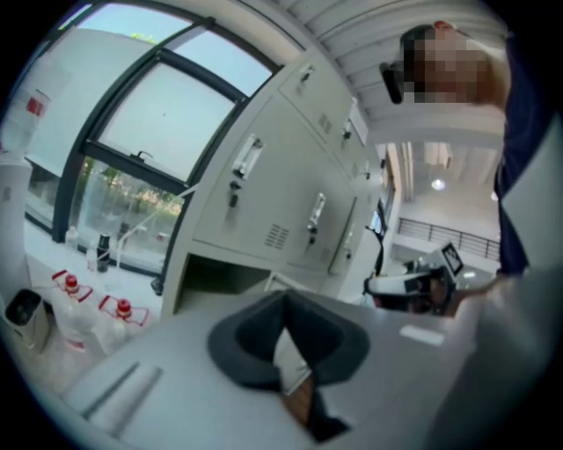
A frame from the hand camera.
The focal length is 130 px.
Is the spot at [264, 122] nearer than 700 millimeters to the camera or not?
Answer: Yes.
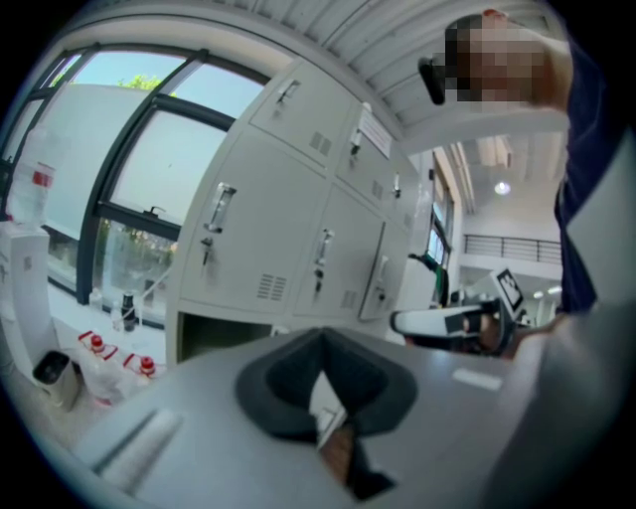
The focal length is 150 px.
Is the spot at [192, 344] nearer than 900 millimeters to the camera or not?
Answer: Yes.
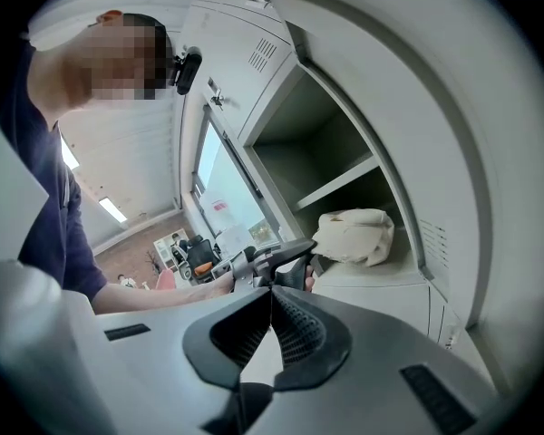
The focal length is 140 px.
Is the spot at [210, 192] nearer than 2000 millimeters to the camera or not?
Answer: Yes.
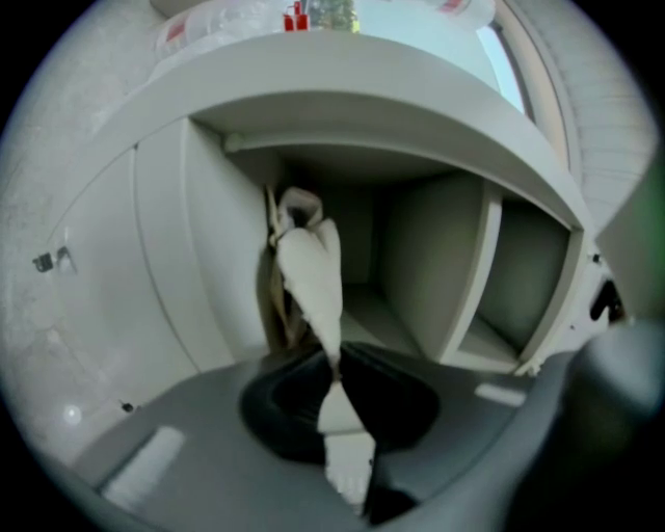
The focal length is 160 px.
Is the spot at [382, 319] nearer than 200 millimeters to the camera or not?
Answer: No.
